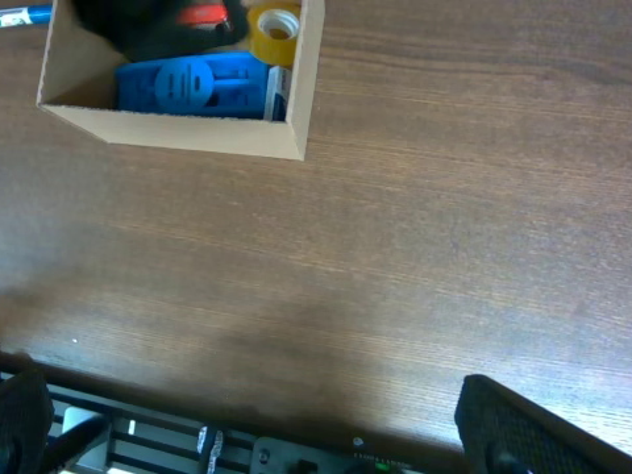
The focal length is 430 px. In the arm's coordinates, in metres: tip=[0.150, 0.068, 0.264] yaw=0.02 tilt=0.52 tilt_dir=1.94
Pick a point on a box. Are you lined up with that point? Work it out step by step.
Box: at (77, 92)
Spot straight below the gripper: (319, 294)
Gap right in the image: about -0.198 m
Gap up in the image: about 0.168 m
Image right, in the arm's axes = (cos(yaw), sin(yaw)) = (cos(0.02), sin(0.02)) = (1.000, 0.020)
Image up, in the arm's axes = (-sin(yaw), cos(yaw)) = (-0.020, 1.000)
Move = gap right * image right + gap up * image up = -0.198 * (1.000, 0.020) + 0.168 * (-0.020, 1.000) = (-0.201, 0.164) m
New position = tip + move = (0.150, 0.068) + (-0.201, 0.164) = (-0.051, 0.232) m
Distance to move = sqrt((-0.201)^2 + 0.164^2) = 0.259 m
Lined up (within 0.02 m)? 0.259 >= 0.02, so no
